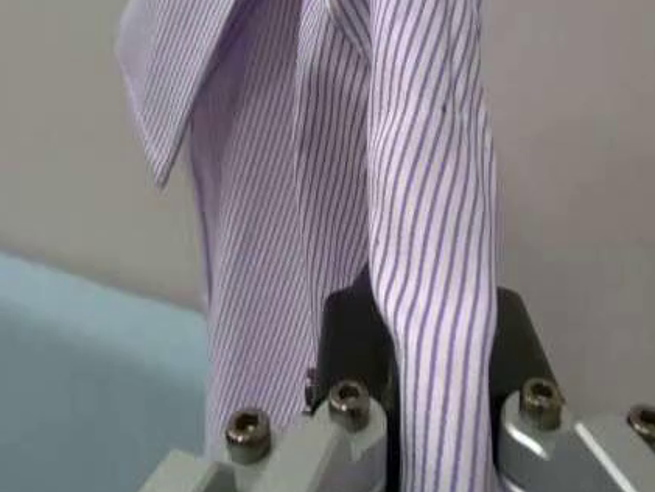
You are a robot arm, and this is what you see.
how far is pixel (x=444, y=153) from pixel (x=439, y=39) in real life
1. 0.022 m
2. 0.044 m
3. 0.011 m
1
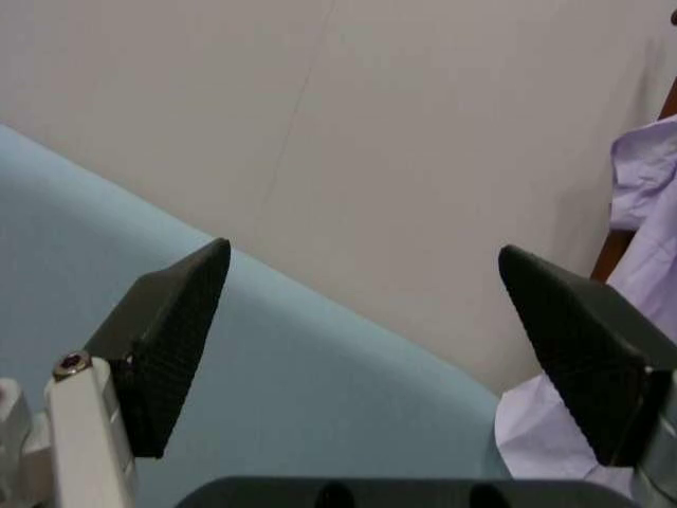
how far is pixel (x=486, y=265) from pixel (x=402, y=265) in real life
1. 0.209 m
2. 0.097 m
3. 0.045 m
1
